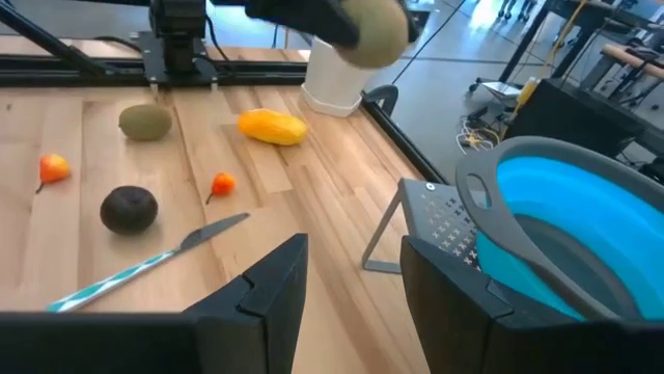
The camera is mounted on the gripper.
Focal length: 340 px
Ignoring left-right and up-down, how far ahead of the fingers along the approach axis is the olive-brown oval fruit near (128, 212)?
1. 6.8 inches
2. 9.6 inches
2
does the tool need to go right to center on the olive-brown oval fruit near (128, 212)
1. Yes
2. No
2
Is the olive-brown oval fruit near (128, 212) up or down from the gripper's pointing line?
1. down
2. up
1
